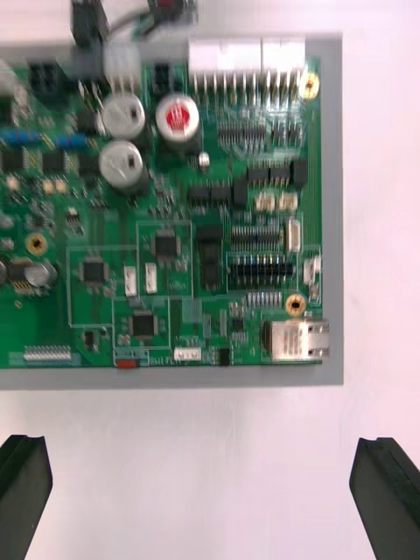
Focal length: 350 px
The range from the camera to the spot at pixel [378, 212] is 0.304 m.
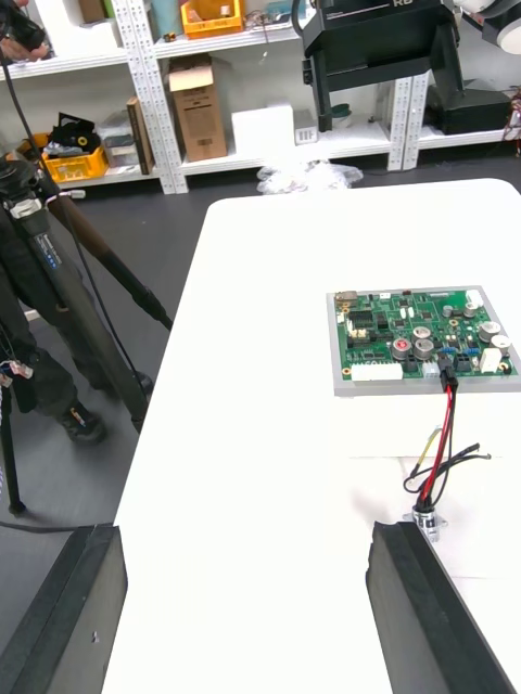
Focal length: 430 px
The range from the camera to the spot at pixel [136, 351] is 1.729 m.
